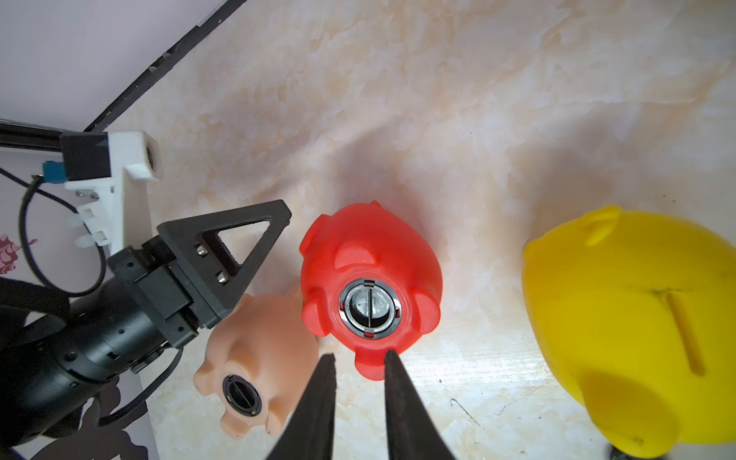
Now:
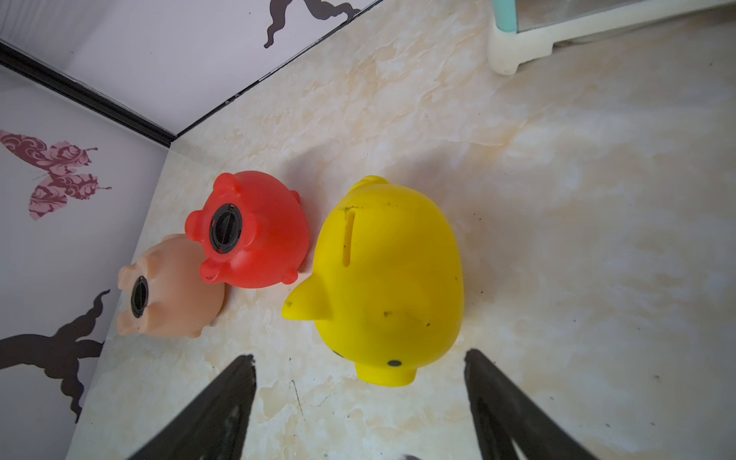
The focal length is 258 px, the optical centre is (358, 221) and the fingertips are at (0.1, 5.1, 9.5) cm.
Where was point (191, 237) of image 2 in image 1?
[318, 332]
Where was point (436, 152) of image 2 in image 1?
[588, 120]
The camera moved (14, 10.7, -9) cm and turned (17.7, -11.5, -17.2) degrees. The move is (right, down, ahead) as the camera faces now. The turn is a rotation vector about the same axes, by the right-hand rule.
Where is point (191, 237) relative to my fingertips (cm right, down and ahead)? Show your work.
Same point in image 1: (318, 332)
Lens distortion: small
With the camera's turn undone = (318, 332) rotated by (-17.7, 11.5, 17.2) degrees = (317, 426)
Disparity in y = 426 - 237 = 189 px
Pixels from centre = 426 - 221 = 205 px
Depth = (focal length × move down - pixels from centre × move ahead) / disparity = (258 × 10.7 - 205 × (-9)) / 189 = (2760.6 - (-1845)) / 189 = 4605.6 / 189 = 24.4 cm
Right of the camera = (x - centre x) × depth / focal length = (191 - 358) × 24.4 / 258 = -15.8 cm
Down from the camera = (y - centre y) × depth / focal length = (237 - 221) × 24.4 / 258 = 1.5 cm
From the fingertips = (right, down, depth) - fingertips = (-15.8, 1.5, 24.4) - (0.1, 5.1, 9.5) = (-15.9, -3.6, 14.9) cm
Is that point where the fingertips would close? no
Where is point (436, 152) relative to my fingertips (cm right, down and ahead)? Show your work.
Same point in image 1: (588, 120)
Lens distortion: small
With the camera's turn undone = (588, 120) rotated by (-17.7, 11.5, 17.2) degrees = (704, 284)
Disparity in x = 704 - 436 = 268 px
Pixels from centre = 704 - 358 = 346 px
Depth = (focal length × move right - pixels from centre × move ahead) / disparity = (258 × 14 - 346 × (-9)) / 268 = (3612 - (-3114)) / 268 = 6726 / 268 = 25.1 cm
Right of the camera ≈ 7.6 cm
Down from the camera ≈ -6.3 cm
From the fingertips = (right, down, depth) - fingertips = (7.6, -6.3, 25.1) - (0.1, 5.1, 9.5) = (7.5, -11.4, 15.6) cm
Is that point where the fingertips would close? no
